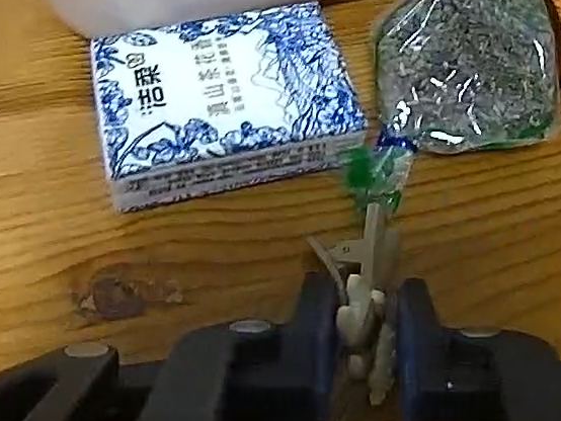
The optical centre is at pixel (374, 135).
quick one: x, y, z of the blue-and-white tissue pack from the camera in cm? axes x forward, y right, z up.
[17.9, -3.5, 0.3]
